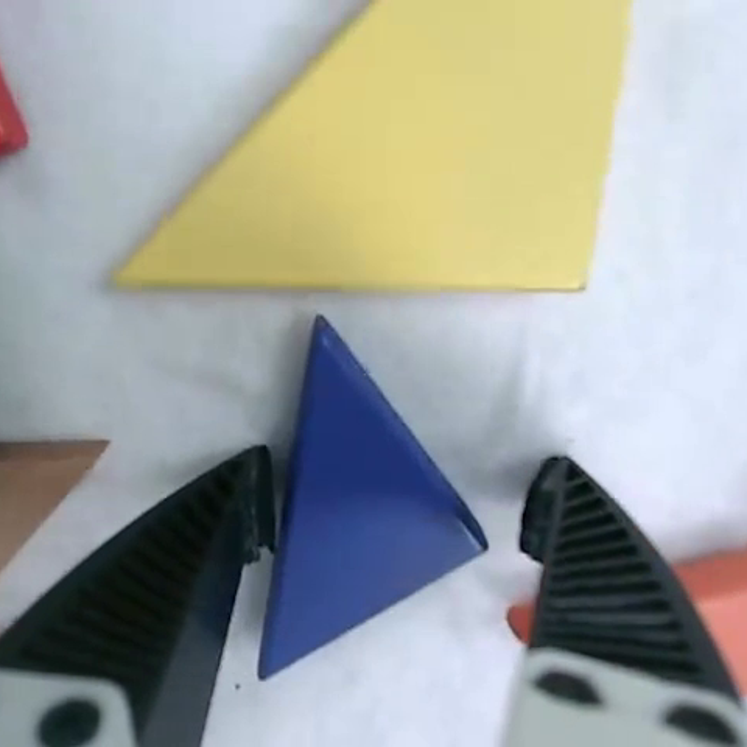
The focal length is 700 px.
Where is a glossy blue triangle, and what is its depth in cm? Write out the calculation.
Position in the image: (375, 525)
Edge pixels: (286, 497), (480, 527)
Size in the image = sqrt((480 - 286)^2 + (527 - 497)^2) = 196 px
True size ≈ 3.4 cm
Depth = focal length * true size / size in the image = 700 * 3.4 / 196 = 12.1 cm
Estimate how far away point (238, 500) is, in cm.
11.2
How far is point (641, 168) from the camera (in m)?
0.11
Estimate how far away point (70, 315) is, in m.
0.12
